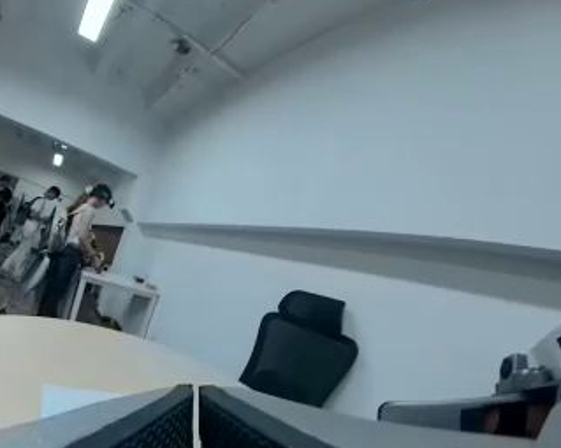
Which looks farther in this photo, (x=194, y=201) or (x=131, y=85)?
(x=131, y=85)

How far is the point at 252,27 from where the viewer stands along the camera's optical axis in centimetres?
204.0

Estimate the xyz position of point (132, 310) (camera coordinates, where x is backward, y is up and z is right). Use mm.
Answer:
(-2590, -979, -1631)

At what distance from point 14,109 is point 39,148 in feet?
6.636

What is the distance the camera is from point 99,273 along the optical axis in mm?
2193

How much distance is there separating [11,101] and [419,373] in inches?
171.24

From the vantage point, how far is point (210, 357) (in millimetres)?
1676

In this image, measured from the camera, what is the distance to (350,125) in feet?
4.988

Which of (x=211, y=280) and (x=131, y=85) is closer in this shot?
(x=211, y=280)

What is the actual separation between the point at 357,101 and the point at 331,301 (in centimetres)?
111.6

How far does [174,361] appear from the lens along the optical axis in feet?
2.734

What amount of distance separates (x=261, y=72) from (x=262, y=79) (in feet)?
0.445

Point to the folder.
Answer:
[92,401]

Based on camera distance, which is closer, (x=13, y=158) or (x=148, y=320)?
(x=148, y=320)

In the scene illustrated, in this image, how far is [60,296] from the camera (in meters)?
1.789

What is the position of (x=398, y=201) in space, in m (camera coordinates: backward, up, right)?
(-1.202, 0.103, 0.514)

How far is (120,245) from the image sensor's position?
3.173m

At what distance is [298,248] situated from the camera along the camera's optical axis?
160.4 centimetres
